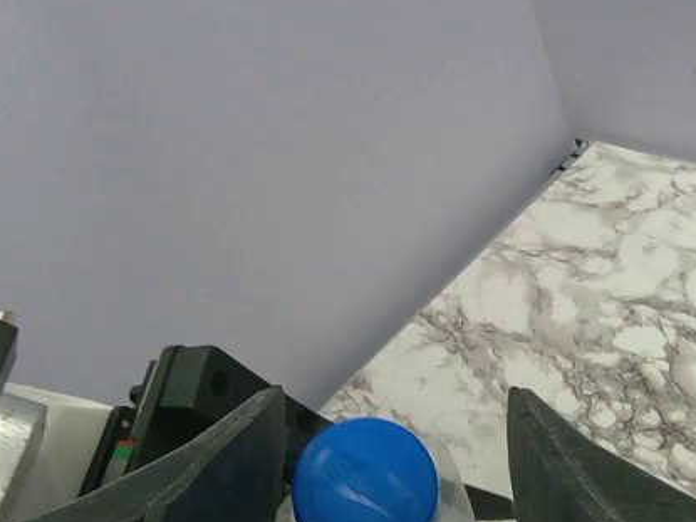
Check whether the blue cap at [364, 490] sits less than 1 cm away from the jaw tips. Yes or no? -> no
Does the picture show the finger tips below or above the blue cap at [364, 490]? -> above
